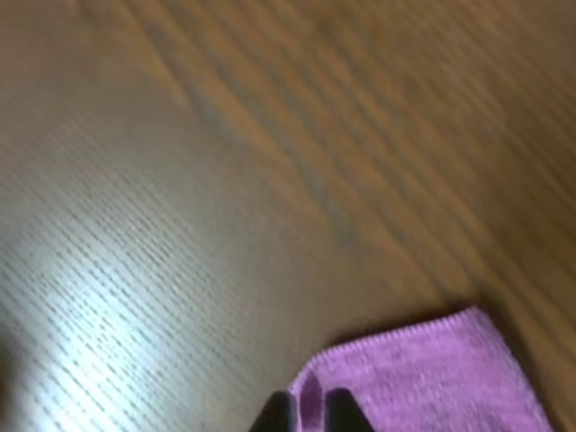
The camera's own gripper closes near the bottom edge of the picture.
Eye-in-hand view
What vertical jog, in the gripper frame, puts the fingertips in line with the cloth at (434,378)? Shift 80 millimetres down.
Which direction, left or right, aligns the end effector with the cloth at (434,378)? From what I can see, right.
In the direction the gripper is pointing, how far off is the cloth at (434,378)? Around 110 millimetres forward.
